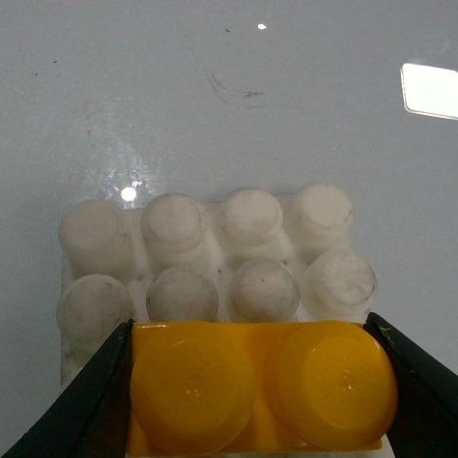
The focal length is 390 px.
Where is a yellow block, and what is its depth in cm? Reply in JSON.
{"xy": [309, 386], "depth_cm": 7.5}
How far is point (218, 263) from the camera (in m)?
0.145
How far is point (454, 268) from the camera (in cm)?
17.5
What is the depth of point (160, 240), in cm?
13.7
